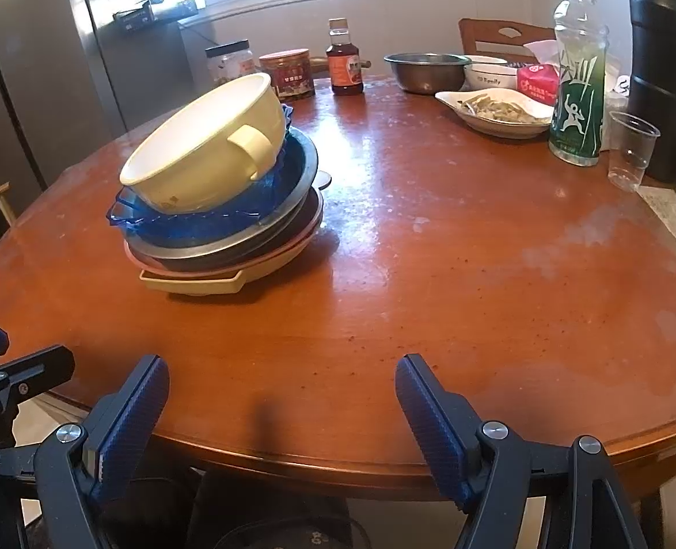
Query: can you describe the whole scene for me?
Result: a shiny reddish-brown wooden table has a tilted stack of bowls and dishes on its left side. toward the back there are jars, bottles, more bowls, a dish of food and a plastic cup, with a wooden chair behind them. dark gripper fingers reach in from the bottom of the view.
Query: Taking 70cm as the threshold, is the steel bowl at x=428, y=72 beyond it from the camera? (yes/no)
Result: no
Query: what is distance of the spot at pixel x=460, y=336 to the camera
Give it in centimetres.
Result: approximately 19.1cm
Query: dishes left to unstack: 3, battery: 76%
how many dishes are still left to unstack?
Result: there are 3 dishes left to unstack.
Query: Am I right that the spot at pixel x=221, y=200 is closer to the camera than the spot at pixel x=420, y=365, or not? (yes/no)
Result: no
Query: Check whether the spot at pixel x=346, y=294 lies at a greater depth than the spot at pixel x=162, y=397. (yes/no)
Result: yes
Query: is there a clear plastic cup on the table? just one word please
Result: yes
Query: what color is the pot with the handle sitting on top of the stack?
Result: it's a pale yellow.
